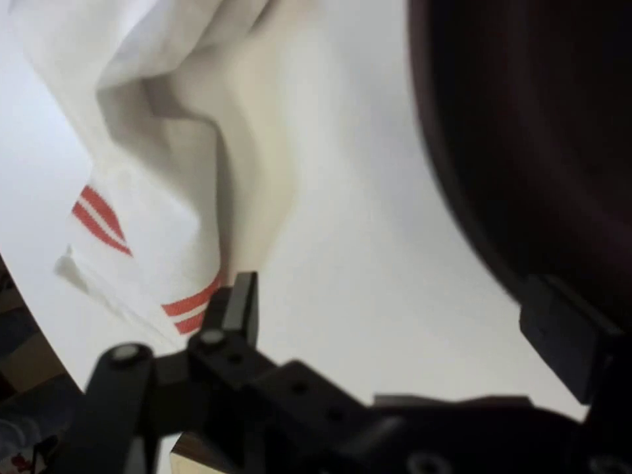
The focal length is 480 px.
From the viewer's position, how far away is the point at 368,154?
0.251m

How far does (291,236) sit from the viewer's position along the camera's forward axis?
11.43 inches

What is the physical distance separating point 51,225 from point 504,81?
32.7 cm

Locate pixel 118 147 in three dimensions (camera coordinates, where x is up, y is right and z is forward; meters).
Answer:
(0.045, -0.099, 0.237)

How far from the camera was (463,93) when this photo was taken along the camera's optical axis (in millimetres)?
193

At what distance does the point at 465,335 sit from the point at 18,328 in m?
1.537

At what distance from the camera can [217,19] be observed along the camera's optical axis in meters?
0.228

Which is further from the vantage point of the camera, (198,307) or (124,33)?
(198,307)

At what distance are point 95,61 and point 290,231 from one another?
0.471ft

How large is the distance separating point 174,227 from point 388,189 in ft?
0.403

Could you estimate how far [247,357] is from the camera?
0.109m

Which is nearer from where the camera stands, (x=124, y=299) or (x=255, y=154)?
(x=255, y=154)

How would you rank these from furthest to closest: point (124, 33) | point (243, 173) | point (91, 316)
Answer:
point (91, 316) > point (243, 173) > point (124, 33)

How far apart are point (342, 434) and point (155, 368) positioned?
47 mm

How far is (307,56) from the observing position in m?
0.238

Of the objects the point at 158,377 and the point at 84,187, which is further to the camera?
the point at 84,187

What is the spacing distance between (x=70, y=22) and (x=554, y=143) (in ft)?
0.801

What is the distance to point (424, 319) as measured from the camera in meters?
0.286

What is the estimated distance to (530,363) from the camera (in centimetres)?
27.5

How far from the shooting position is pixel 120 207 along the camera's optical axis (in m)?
0.293

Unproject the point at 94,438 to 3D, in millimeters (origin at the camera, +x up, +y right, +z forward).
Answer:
(-36, -39, 84)

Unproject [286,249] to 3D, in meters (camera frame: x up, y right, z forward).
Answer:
(-0.007, -0.018, 0.296)

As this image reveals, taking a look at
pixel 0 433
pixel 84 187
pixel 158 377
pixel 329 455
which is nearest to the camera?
pixel 329 455
